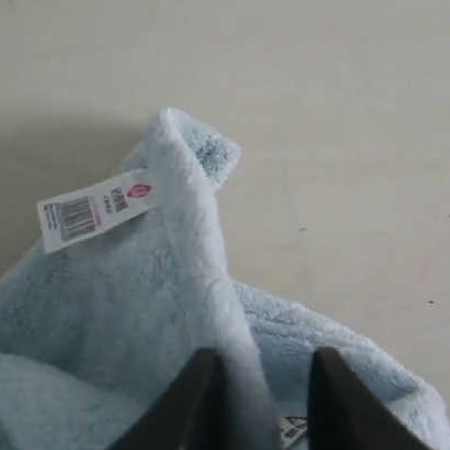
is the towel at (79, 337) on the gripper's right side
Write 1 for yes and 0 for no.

0

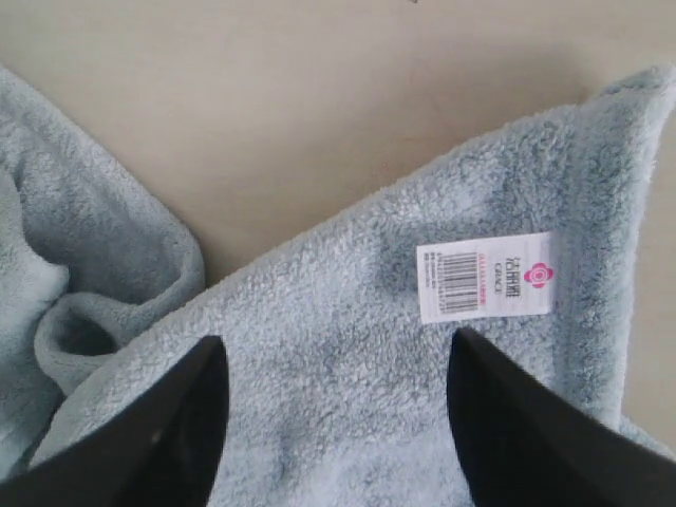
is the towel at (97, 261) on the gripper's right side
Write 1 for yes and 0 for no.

0

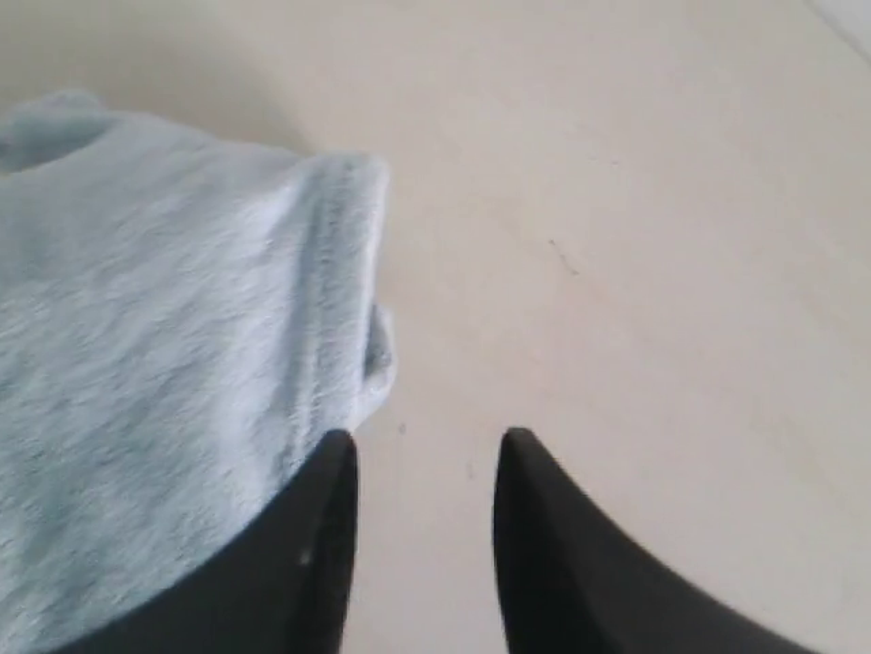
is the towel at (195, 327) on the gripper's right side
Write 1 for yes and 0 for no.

0

